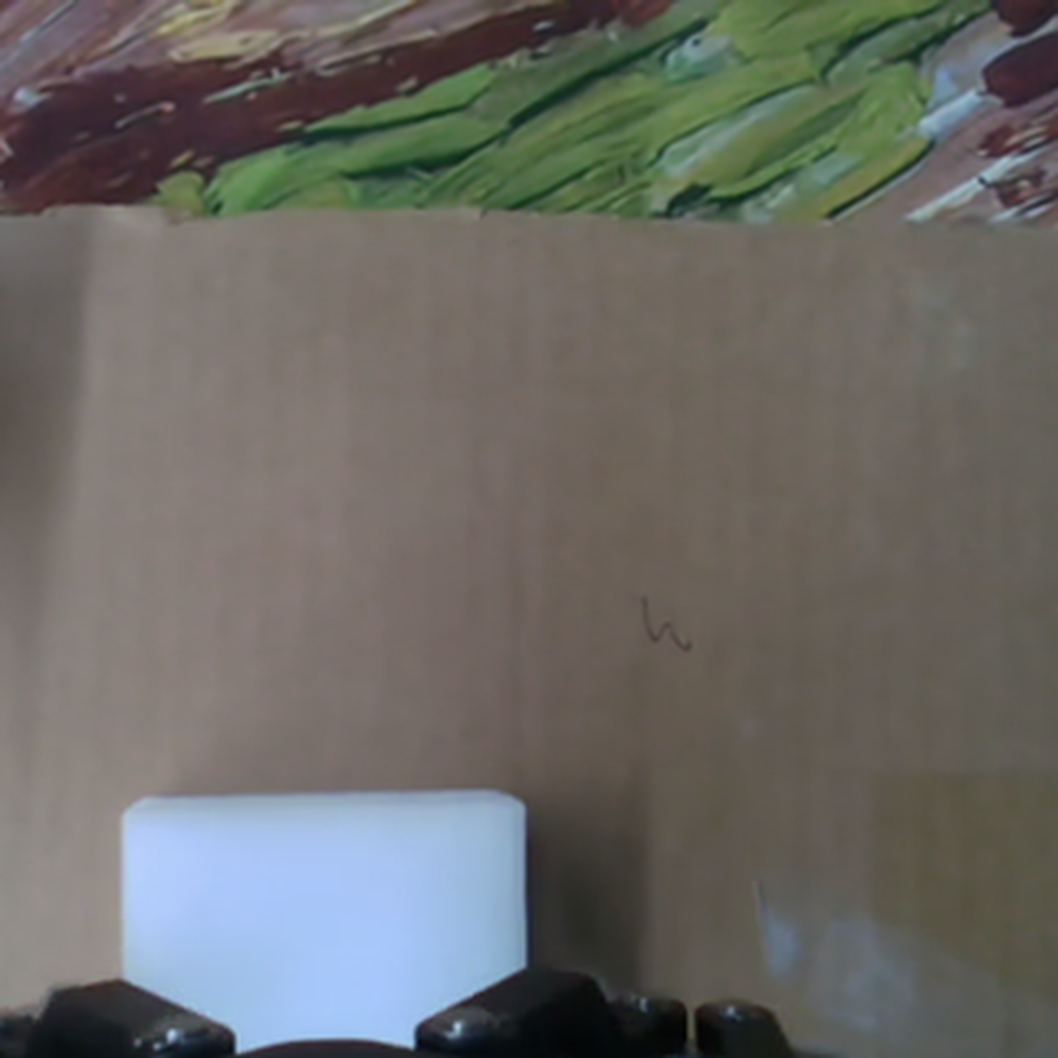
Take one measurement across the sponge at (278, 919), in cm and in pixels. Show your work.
Actual span ≈ 6.8 cm
Edge pixels: (122, 923), (526, 914)
Apparent span = √((526 - 122)² + (923 - 914)²) = 404 px
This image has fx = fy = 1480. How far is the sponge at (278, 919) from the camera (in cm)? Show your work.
Depth = focal length · actual span / apparent span = 1480 · 6.8 / 404 = 24.9 cm
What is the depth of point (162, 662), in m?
0.284
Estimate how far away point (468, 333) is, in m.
0.290
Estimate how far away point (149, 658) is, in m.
0.285
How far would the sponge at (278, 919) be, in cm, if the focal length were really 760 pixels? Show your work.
Depth = focal length · actual span / apparent span = 760 · 6.8 / 404 = 12.8 cm
